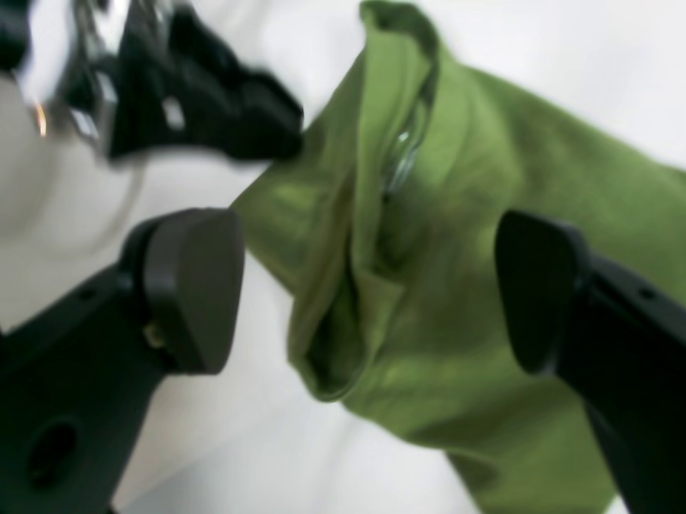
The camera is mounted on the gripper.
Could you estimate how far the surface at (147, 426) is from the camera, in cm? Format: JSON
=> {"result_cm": 24.1}
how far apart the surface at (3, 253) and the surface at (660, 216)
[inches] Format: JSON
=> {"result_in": 16.9}
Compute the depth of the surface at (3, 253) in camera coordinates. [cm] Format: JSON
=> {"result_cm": 30.7}
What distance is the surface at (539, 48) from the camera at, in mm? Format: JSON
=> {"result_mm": 225}
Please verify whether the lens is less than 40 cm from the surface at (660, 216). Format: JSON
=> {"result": true}
